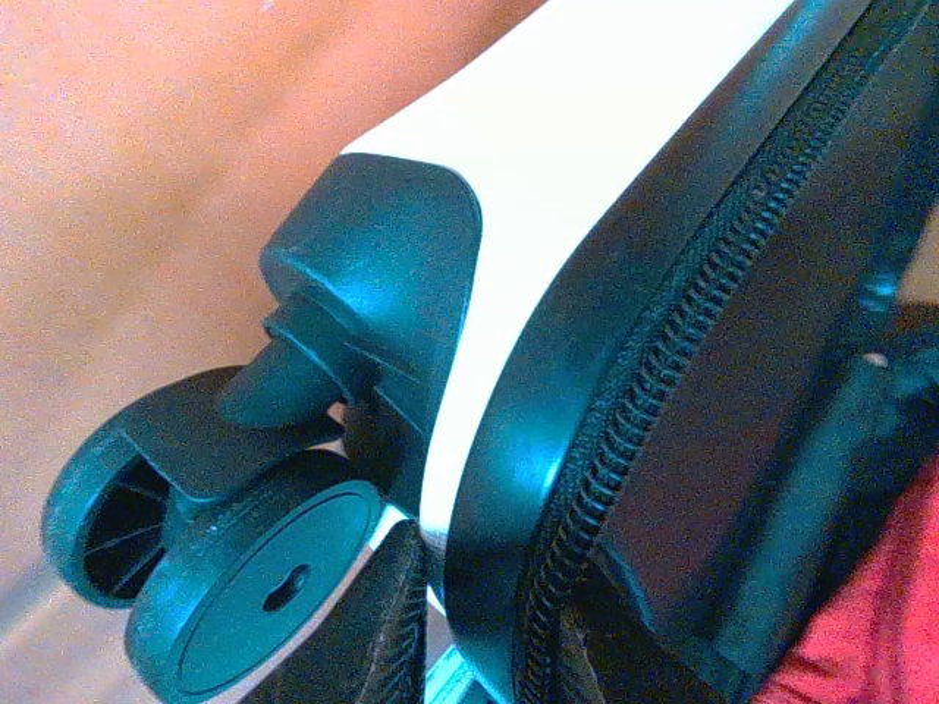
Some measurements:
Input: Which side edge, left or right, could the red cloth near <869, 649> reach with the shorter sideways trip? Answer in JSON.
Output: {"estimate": "right"}
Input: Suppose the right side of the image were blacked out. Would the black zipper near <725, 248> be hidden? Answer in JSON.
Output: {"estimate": "yes"}
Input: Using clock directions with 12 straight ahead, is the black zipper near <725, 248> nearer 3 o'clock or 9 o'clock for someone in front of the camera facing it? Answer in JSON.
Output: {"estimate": "9 o'clock"}
